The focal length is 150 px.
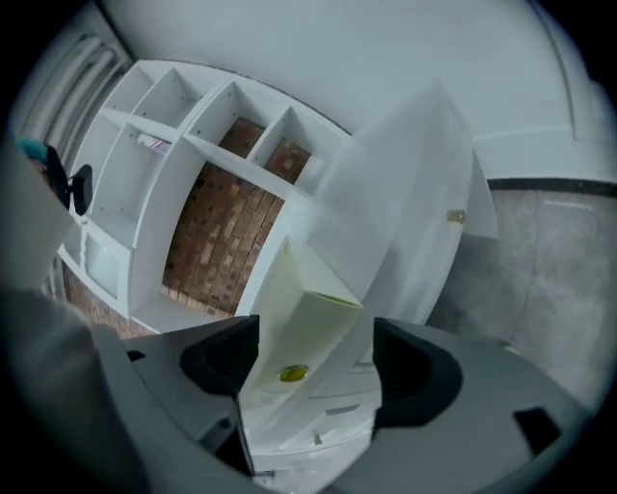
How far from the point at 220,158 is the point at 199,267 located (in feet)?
1.78

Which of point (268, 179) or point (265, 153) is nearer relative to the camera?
point (268, 179)

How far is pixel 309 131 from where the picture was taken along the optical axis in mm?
485

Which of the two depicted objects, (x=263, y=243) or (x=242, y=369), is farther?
(x=263, y=243)

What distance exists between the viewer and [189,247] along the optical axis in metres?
0.62

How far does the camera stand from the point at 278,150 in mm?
671

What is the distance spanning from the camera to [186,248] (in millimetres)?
616

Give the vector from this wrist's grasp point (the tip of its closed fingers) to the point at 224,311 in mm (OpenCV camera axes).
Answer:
(-484, 306, 620)

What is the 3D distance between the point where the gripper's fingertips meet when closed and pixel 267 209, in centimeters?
68.7

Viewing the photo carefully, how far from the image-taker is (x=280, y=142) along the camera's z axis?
2.043 ft

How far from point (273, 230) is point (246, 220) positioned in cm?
16.5

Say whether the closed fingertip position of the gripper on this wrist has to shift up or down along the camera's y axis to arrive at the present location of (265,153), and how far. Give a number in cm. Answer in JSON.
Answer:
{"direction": "up", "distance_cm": 41.9}

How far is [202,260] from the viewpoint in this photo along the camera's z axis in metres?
0.65

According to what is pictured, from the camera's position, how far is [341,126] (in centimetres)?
42.1

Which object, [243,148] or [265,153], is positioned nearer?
[265,153]

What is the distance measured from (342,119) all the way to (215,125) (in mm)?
480

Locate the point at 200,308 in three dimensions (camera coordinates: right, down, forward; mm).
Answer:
(-625, 341, 680)

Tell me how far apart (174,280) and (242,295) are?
0.39 metres

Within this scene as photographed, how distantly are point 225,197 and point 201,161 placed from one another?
198 millimetres

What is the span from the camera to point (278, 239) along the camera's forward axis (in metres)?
0.62

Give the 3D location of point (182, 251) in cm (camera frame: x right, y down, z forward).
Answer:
(-65.5, 1.6, 61.2)

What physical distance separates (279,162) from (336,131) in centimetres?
35.9

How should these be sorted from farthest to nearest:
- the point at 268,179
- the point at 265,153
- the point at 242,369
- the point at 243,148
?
the point at 243,148 → the point at 265,153 → the point at 268,179 → the point at 242,369

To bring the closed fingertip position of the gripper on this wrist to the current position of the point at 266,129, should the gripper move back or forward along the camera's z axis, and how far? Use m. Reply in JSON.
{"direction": "forward", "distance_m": 0.272}

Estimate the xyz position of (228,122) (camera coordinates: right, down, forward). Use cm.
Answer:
(-35.7, -55.3, 47.4)

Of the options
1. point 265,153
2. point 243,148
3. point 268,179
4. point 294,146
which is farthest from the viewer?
point 294,146

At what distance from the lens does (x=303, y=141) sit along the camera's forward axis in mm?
567
